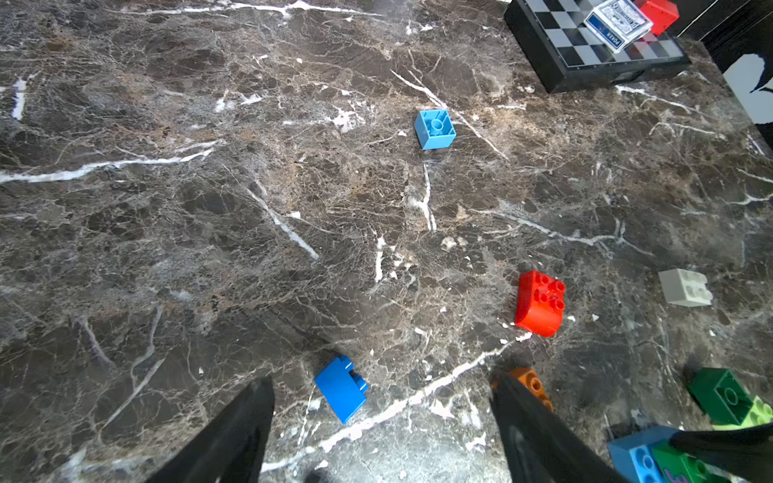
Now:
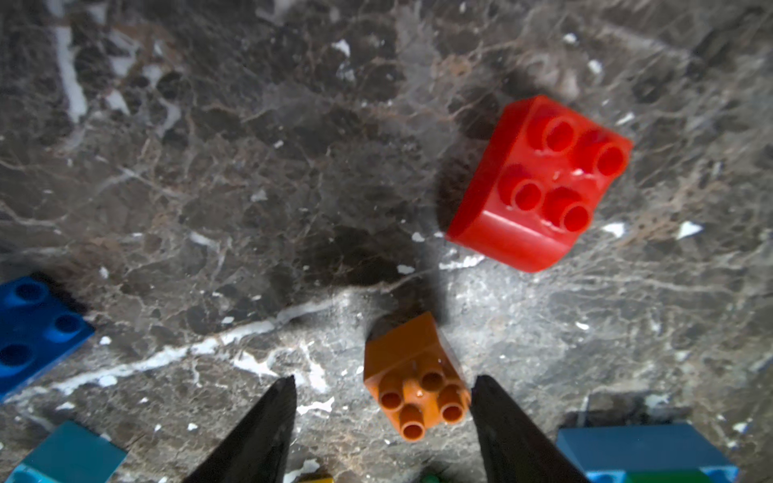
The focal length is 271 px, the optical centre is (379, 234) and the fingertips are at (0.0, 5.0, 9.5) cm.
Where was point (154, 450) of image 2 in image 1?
out of view
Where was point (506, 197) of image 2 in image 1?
[537, 300]
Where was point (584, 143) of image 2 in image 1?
[551, 282]
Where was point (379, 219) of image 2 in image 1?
[489, 318]
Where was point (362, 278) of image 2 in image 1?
[487, 347]
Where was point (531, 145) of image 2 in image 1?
[538, 283]
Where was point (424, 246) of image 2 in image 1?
[508, 329]
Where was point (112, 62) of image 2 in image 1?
[394, 262]
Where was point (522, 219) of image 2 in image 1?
[544, 307]
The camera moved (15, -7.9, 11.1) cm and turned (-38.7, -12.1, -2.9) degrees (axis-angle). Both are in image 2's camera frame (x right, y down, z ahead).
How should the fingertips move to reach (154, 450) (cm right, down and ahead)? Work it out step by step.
In image 1: out of view, so can't triangulate
Depth ≈ 13.5 cm
Right of the camera ≈ -11.2 cm
Down from the camera ≈ 10.1 cm
Offset = (right, down, depth) − fingertips = (-11.2, 10.1, 13.5) − (0.0, 5.0, 9.5) = (-11.2, 5.1, 4.0) cm
Would the fingertips close on that exact spot? no
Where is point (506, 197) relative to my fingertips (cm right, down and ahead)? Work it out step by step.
In image 1: (537, 300)
Lens distortion: small
With the camera's turn undone = (537, 300) rotated by (38.7, 12.1, 2.9) degrees = (642, 114)
Disparity in x = 642 − 506 = 136 px
Pixels from centre = 642 − 379 = 263 px
Depth = (focal length × move right − pixels from centre × move ahead) / disparity = (271 × 15 − 263 × 11.1) / 136 = (4065 − 2919.3) / 136 = 1145.7 / 136 = 8.4 cm
Right of the camera = (x − centre x) × depth / focal length = (506 − 379) × 8.4 / 271 = 3.9 cm
Down from the camera = (y − centre y) × depth / focal length = (197 − 234) × 8.4 / 271 = -1.1 cm
Offset = (right, down, depth) − fingertips = (3.9, -1.1, 8.4) − (0.0, 5.0, 9.5) = (3.9, -6.1, -1.1) cm
Would the fingertips close on that exact spot? no
